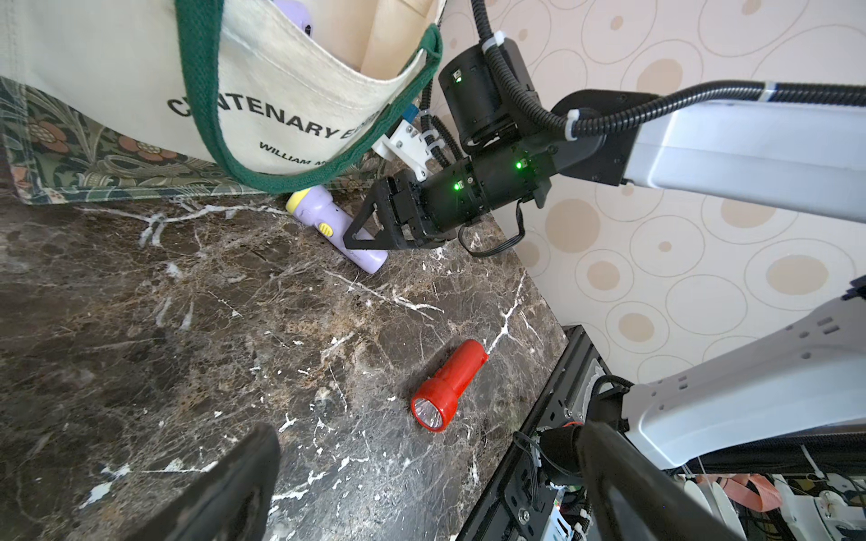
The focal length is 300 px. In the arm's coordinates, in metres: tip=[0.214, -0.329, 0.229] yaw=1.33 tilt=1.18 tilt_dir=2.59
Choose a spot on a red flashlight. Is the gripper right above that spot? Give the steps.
Red flashlight: at (434, 401)
Spot straight below the gripper: (261, 474)
Error right in the image ≈ 0.138 m
Error up in the image ≈ 0.063 m
Image right, in the arm's axes = (cos(yaw), sin(yaw)) = (cos(1.33), sin(1.33)) = (0.238, 0.971)
Image up, in the arm's axes = (-sin(yaw), cos(yaw)) = (-0.971, 0.238)
Move = error right × image right + error up × image up = 0.138 × (0.238, 0.971) + 0.063 × (-0.971, 0.238) = (-0.028, 0.149) m
Goal = tip + move = (0.214, -0.329) + (-0.028, 0.149) = (0.186, -0.180) m
Distance to move = √((-0.028)² + 0.149²) = 0.152 m
Lined up (within 0.02 m)? 0.152 ≥ 0.02, so no
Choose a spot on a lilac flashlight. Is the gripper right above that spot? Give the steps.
Lilac flashlight: at (311, 205)
Spot straight below the gripper: (261, 474)
Error right in the image ≈ -0.025 m, after correcting for the viewing angle (in raw pixels, the point is right of the landing spot)
Error up in the image ≈ 0.234 m
Image right, in the arm's axes = (cos(yaw), sin(yaw)) = (cos(1.33), sin(1.33)) = (0.238, 0.971)
Image up, in the arm's axes = (-sin(yaw), cos(yaw)) = (-0.971, 0.238)
Move = error right × image right + error up × image up = -0.025 × (0.238, 0.971) + 0.234 × (-0.971, 0.238) = (-0.233, 0.031) m
Goal = tip + move = (0.214, -0.329) + (-0.233, 0.031) = (-0.019, -0.298) m
Distance to move = √((-0.233)² + 0.031²) = 0.235 m
Lined up (within 0.02 m)? 0.235 ≥ 0.02, so no
